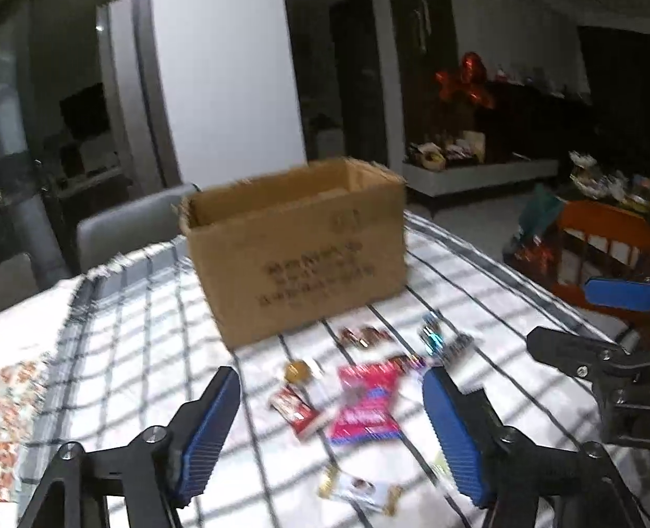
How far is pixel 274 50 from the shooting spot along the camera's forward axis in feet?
3.997

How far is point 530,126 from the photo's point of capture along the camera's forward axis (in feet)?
8.644

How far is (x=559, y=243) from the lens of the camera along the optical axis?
51.7 centimetres

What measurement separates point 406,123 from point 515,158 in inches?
46.18

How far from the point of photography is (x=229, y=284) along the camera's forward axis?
306mm

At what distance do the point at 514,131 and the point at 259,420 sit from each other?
340.0 centimetres

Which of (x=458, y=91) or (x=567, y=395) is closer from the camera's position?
(x=567, y=395)

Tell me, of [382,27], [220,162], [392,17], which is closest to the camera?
[220,162]

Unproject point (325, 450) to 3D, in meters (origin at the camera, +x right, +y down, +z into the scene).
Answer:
(0.000, 0.151, 0.230)

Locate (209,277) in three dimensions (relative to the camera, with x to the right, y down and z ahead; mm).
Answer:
(-111, 11, 294)

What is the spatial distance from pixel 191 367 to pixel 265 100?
131.7 centimetres

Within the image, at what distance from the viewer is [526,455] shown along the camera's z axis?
0.060 metres

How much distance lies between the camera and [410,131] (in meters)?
2.459

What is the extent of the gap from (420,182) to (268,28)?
1671 millimetres

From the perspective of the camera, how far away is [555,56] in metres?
2.555

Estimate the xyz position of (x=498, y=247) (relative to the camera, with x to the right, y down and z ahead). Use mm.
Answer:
(1157, -129, 1921)

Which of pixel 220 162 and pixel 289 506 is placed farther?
pixel 220 162

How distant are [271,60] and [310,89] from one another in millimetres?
2433

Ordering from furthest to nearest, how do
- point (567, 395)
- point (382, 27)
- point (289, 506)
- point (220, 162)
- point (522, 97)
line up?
point (522, 97) → point (382, 27) → point (220, 162) → point (567, 395) → point (289, 506)

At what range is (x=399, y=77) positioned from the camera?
2.241 meters

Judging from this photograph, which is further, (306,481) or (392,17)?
(392,17)

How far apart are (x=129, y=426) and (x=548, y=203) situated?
729mm

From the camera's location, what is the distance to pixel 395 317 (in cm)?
36.6
